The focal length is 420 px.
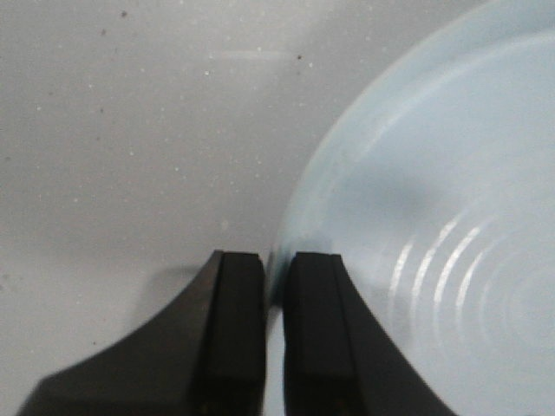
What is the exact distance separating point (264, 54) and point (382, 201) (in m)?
0.05

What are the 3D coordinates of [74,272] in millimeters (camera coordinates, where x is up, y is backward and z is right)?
(-25, -129, -62)

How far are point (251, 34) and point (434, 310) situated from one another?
3.81 inches

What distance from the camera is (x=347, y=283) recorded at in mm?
101

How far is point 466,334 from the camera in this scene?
132 millimetres

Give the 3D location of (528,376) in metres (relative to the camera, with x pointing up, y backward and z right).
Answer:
(-0.059, -0.135, 0.079)

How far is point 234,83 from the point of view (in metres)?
0.11

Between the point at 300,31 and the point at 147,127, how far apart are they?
0.159ft

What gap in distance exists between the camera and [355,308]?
91 millimetres

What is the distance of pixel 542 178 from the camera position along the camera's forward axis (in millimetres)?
120

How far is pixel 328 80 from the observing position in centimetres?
11.5

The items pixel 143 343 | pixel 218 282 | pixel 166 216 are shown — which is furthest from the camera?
pixel 166 216

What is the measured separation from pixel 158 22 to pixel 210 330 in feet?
0.26

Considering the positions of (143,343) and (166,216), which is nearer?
(143,343)

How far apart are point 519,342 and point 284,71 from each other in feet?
0.36

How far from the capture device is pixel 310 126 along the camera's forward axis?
119mm

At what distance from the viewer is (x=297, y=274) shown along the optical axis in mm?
104

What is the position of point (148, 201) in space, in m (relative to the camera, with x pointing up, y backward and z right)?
(-0.004, -0.122, -0.037)

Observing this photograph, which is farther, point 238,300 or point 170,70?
point 170,70

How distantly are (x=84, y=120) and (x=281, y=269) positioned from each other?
0.226 ft

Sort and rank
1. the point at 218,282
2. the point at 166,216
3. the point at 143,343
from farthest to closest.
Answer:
1. the point at 166,216
2. the point at 218,282
3. the point at 143,343

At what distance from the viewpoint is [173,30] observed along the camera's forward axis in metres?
0.11

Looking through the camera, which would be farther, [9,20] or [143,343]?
[9,20]
